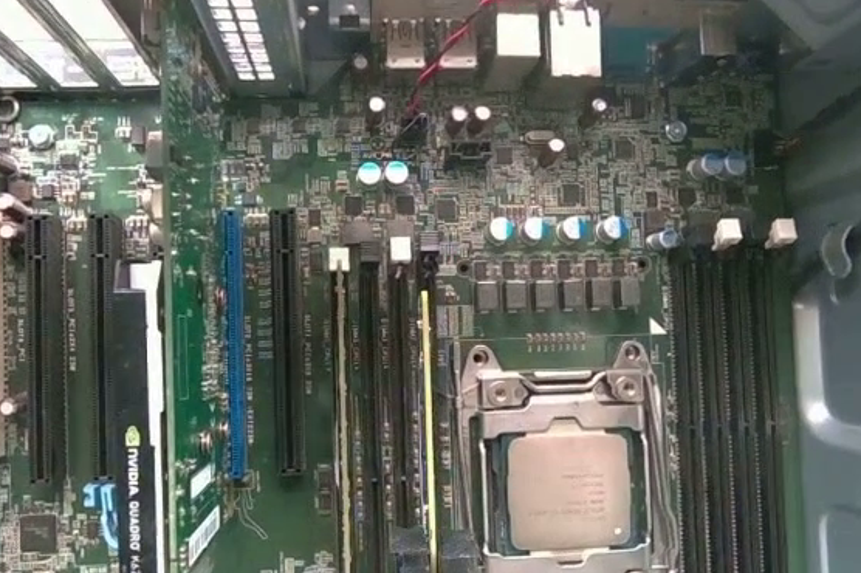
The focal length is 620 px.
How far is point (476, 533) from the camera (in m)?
0.216
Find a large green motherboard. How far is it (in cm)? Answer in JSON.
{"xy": [567, 189], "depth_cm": 22.4}
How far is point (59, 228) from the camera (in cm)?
20.9
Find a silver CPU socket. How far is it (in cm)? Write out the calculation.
Location: (570, 485)
Edge pixels: (482, 484), (667, 465)
Size in the image = √((667 - 482)² + (484 - 465)²) = 186 px
True size ≈ 6.7 cm
Distance from the camera = focal length · true size / size in the image = 620 · 6.7 / 186 = 22.3 cm
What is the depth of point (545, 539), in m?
0.212
